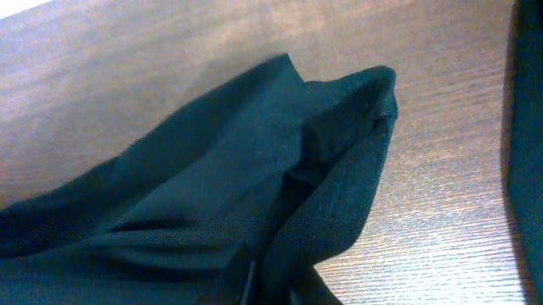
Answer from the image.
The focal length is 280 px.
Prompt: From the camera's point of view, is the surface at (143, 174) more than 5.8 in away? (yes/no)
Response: yes

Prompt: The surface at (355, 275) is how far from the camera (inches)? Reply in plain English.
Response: The distance from the camera to the surface at (355, 275) is 8.2 in.

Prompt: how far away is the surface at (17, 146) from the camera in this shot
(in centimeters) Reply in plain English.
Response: The surface at (17, 146) appears at a camera distance of 30.1 cm.

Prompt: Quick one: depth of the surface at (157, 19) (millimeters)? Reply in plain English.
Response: The surface at (157, 19) sits 294 mm from the camera.

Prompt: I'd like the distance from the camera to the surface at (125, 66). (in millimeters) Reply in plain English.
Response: The z-distance from the camera to the surface at (125, 66) is 291 mm.

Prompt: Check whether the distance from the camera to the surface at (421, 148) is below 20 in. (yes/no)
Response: yes

